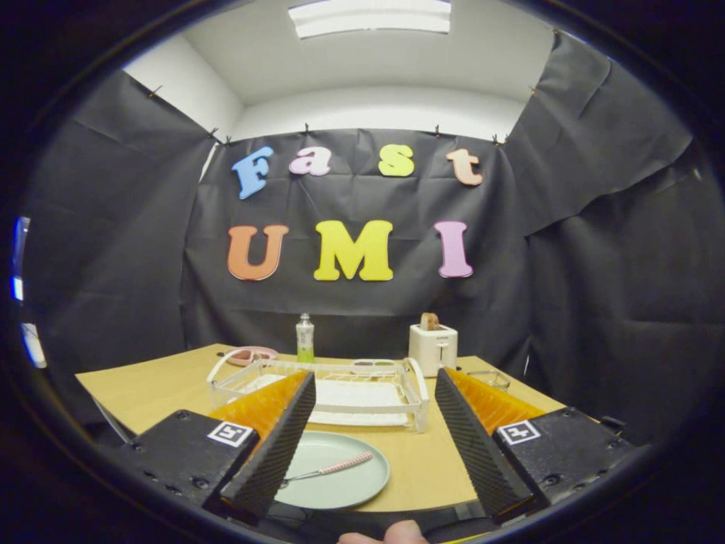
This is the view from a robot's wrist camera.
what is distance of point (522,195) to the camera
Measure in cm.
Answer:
103.4 centimeters.
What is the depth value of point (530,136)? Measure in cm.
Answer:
81.5 centimeters.
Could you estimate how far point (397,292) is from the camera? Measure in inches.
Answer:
That's 40.8 inches.
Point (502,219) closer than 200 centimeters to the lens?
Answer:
Yes
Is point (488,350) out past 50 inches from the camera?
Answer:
No
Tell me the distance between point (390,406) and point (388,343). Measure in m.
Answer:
About 0.671 meters.
